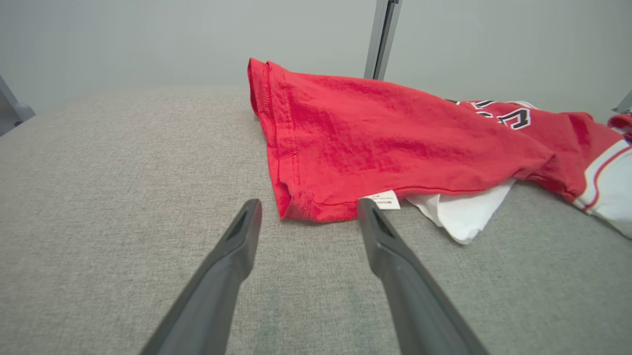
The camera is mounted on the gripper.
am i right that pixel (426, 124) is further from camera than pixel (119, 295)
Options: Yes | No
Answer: Yes
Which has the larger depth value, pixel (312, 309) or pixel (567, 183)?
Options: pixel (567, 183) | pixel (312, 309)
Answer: pixel (567, 183)
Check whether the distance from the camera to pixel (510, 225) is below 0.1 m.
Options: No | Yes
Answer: No
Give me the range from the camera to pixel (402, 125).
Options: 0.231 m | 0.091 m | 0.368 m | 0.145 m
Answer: 0.231 m
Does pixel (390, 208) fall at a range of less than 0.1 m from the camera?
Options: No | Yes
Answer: No
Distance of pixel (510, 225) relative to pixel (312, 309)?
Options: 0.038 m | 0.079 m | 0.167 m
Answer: 0.167 m
